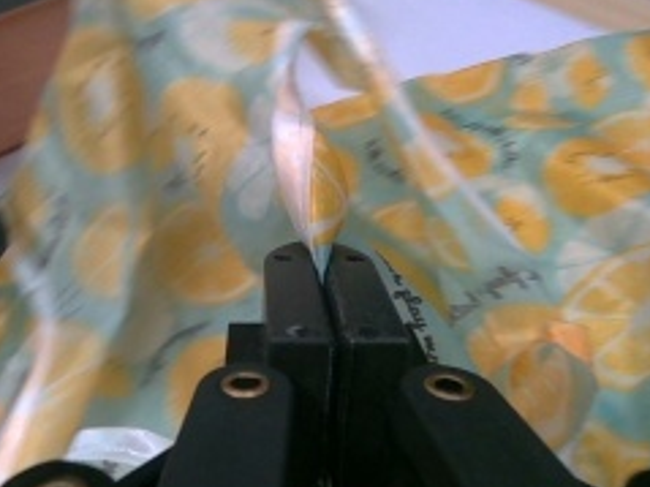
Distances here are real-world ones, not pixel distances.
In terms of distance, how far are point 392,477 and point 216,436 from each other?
1.03 inches

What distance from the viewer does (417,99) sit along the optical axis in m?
0.311

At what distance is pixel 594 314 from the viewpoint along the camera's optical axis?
22.1 cm

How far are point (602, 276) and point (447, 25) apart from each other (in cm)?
20.3

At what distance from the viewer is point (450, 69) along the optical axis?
1.114 feet

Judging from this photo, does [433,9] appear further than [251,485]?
Yes

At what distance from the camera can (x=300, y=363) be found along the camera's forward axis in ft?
0.256

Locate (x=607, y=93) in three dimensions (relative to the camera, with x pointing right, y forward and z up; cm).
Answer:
(13.7, 30.8, 7.3)

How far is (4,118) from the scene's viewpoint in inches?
10.89

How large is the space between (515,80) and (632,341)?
0.158 m

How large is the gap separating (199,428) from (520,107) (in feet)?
0.931

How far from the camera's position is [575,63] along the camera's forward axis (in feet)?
1.054

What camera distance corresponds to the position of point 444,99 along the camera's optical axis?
0.312m

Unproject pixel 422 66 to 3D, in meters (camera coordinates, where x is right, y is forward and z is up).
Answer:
(0.054, 0.343, 0.100)

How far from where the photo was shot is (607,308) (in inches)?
8.74

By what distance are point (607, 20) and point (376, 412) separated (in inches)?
15.51

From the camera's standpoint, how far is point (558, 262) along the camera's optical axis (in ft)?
0.773

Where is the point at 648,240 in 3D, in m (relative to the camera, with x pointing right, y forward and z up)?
(0.119, 0.235, 0.001)

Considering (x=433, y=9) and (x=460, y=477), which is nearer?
(x=460, y=477)

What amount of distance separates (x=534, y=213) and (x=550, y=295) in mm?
42
